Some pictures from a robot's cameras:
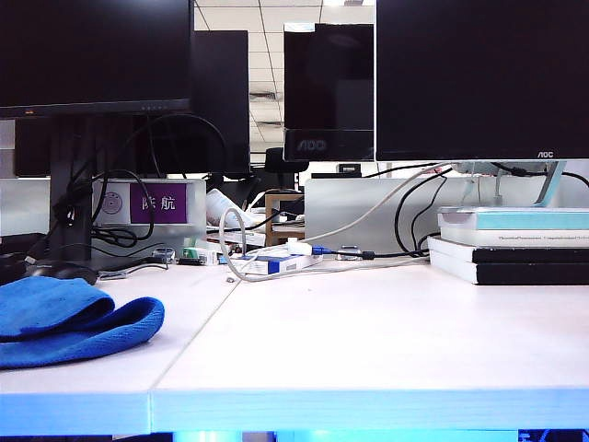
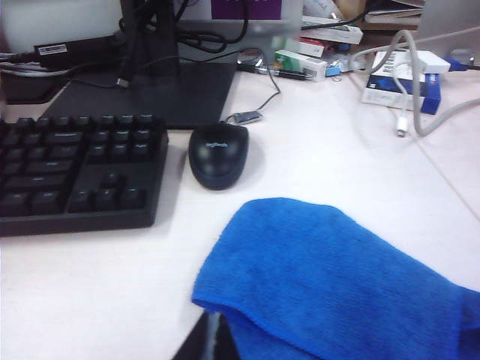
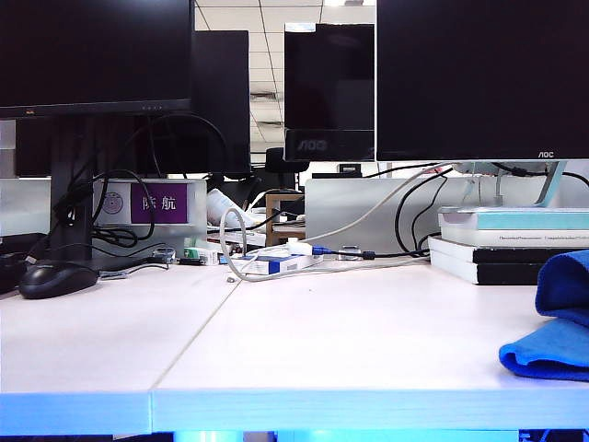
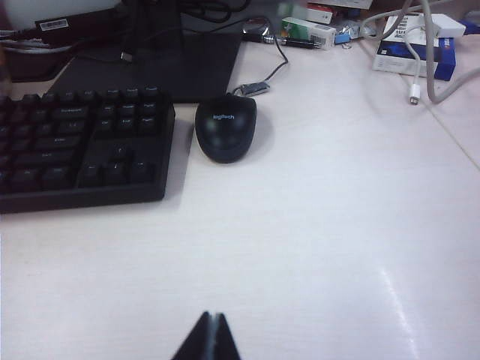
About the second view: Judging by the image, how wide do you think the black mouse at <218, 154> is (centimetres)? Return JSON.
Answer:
{"estimate_cm": 5.7}
